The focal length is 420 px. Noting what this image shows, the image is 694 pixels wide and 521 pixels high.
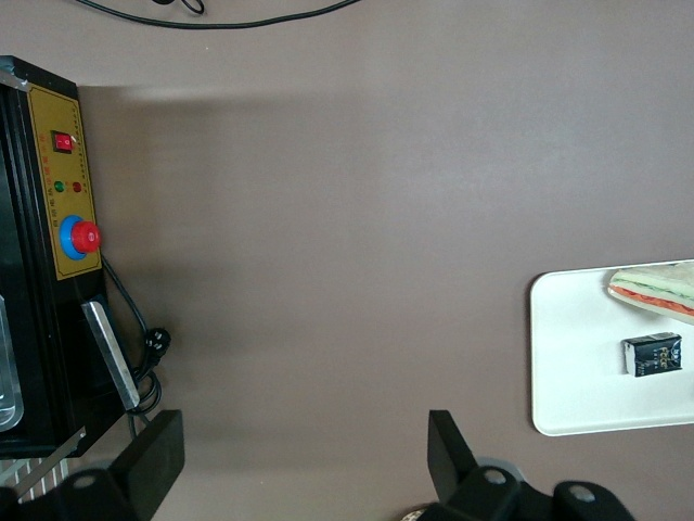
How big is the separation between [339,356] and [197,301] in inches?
8.62

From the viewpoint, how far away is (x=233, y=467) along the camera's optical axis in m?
0.64

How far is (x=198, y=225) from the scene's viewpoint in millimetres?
579

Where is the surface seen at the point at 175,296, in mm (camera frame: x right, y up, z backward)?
(-247, -43, -593)

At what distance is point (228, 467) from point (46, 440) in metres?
0.26

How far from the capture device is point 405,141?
0.58 m

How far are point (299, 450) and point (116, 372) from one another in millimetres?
285

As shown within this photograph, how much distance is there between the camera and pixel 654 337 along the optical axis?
0.62 metres

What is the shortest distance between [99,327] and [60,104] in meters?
0.27

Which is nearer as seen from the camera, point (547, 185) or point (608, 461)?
point (547, 185)

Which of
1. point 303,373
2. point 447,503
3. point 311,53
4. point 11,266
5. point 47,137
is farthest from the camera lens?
point 303,373

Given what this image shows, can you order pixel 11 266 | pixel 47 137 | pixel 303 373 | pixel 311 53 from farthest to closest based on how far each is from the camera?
pixel 303 373, pixel 311 53, pixel 47 137, pixel 11 266

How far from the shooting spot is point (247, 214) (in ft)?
1.90

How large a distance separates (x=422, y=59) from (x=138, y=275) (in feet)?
1.60

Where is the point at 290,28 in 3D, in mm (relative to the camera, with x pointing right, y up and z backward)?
(-79, 311, -549)

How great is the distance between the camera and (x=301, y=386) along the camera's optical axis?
0.62 m

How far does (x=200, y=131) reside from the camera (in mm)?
563

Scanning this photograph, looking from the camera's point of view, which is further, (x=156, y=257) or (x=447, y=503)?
(x=156, y=257)

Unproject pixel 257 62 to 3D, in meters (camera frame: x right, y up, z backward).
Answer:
(-0.122, 0.269, -0.554)

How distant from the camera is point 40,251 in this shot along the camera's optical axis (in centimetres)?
44.3

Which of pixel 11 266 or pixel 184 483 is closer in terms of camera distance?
pixel 11 266

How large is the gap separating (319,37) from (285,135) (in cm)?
13.4

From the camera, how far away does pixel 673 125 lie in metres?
0.59
